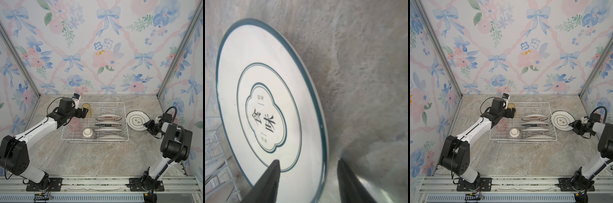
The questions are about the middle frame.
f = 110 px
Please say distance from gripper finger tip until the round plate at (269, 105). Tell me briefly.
3.0 inches in a straight line.
